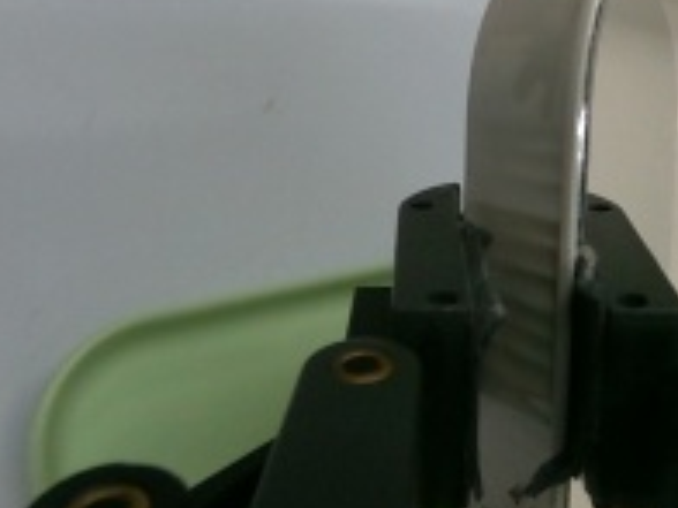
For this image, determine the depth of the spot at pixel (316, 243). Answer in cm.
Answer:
25.9
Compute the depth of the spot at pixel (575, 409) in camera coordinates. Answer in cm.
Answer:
8.5
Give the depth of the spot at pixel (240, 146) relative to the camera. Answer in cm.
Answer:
26.2
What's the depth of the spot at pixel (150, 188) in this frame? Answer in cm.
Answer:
24.4
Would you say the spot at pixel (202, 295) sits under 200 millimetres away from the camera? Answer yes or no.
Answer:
no
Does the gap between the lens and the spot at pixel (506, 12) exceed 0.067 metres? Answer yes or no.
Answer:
yes
